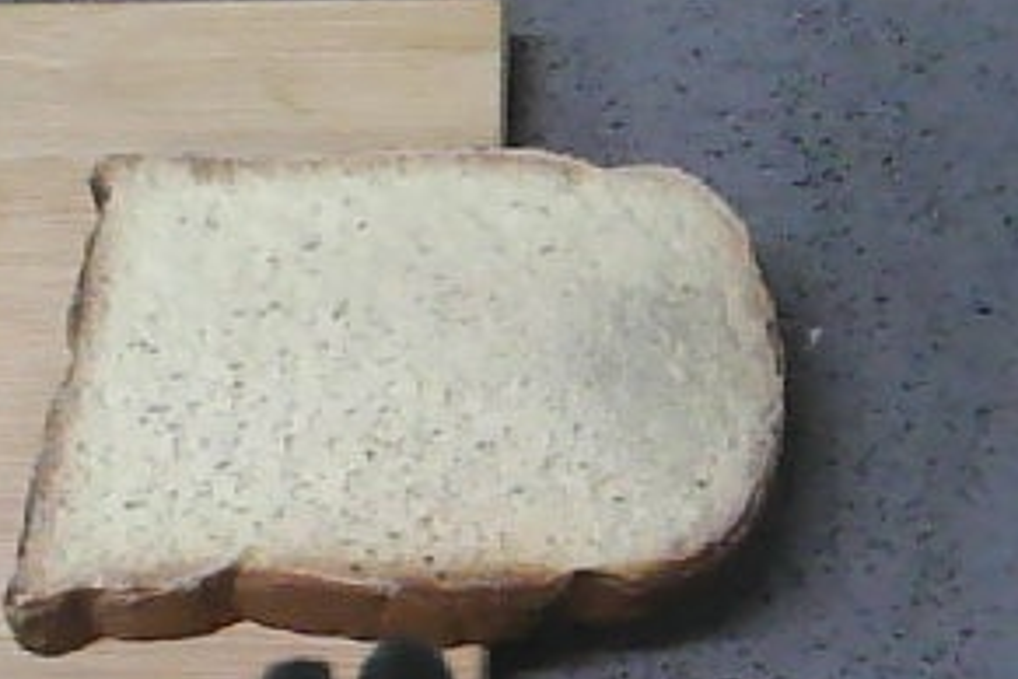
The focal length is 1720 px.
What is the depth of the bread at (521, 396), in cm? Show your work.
Actual span ~ 13.6 cm
Edge pixels: (53, 406), (780, 391)
Apparent span = sqrt((780 - 53)**2 + (406 - 391)**2) = 727 px
Depth = focal length * actual span / apparent span = 1720 * 13.6 / 727 = 32.2 cm
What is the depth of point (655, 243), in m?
0.339
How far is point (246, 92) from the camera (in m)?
0.400
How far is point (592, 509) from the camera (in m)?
0.303
